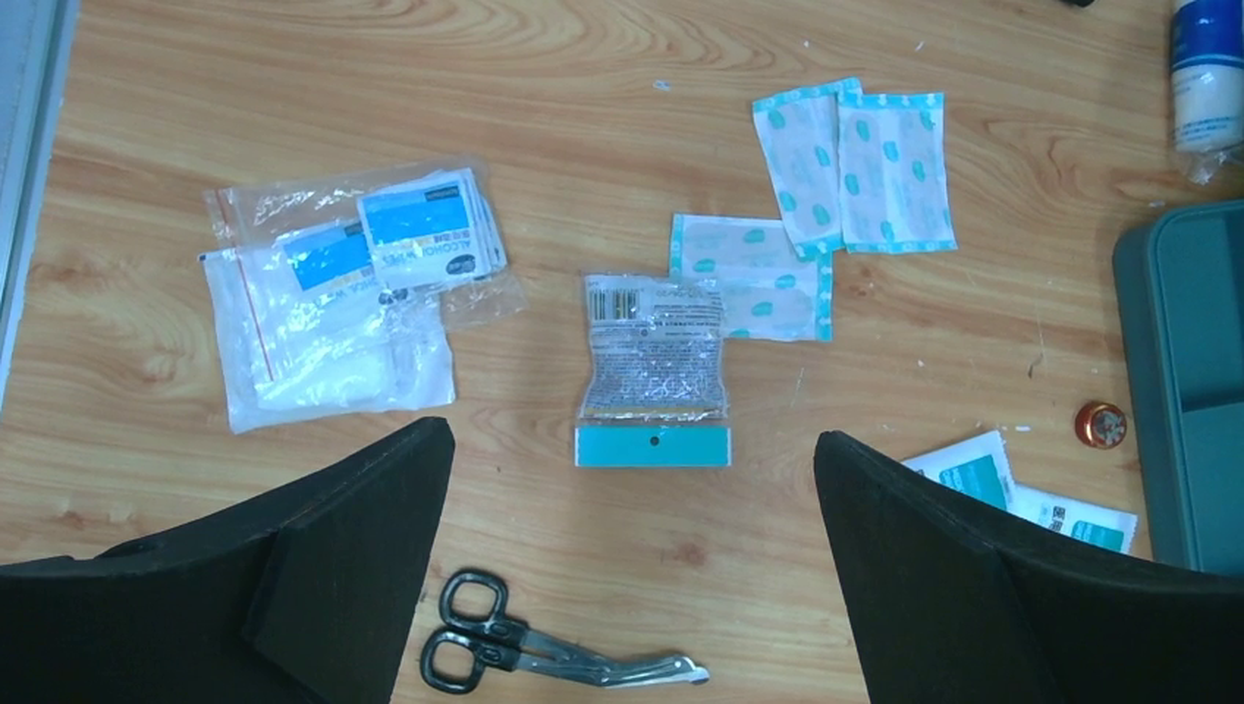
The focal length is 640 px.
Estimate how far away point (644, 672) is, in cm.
32.5
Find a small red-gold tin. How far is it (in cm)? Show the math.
Position in the image: (1099, 418)
Edge pixels: (1076, 425), (1125, 425)
Span in pixels = 1125 - 1076 = 49 px
Actual span: about 2.8 cm
Distance from the camera = focal length * actual span / span in pixels = 640 * 2.8 / 49 = 36.6 cm
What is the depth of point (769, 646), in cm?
33.6
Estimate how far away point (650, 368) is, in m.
0.315
